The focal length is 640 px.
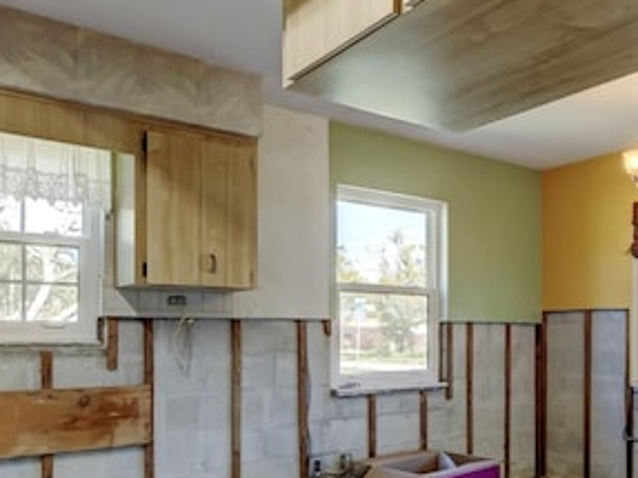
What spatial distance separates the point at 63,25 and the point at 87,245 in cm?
111

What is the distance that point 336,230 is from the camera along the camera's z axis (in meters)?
4.70

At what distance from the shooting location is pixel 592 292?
5.24 m

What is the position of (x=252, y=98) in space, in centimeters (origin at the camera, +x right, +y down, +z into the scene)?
(-36, -78, 386)

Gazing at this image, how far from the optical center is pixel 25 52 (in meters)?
3.30

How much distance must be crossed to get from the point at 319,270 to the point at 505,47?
2871 millimetres

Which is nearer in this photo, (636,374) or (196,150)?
(196,150)

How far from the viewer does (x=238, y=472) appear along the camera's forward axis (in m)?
3.97

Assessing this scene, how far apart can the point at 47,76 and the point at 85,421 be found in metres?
1.75

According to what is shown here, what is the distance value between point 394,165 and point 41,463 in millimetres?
3081

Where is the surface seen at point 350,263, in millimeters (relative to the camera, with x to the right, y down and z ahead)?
(244, 193, 4758)

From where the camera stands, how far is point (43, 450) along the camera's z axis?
3.38 m

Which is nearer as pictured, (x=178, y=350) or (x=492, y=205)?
(x=178, y=350)

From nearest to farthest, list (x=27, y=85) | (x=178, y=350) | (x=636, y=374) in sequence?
(x=27, y=85)
(x=178, y=350)
(x=636, y=374)

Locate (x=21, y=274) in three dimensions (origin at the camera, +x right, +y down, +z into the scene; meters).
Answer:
(-1.53, 0.20, 3.52)

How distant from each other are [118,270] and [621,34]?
2.83 metres

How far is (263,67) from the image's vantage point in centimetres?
382

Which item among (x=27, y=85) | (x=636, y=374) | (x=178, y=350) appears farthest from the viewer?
(x=636, y=374)

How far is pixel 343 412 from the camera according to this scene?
448cm

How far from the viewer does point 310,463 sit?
4225mm

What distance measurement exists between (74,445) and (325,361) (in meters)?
1.69

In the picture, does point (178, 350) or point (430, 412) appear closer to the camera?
point (178, 350)

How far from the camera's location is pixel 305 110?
446 cm
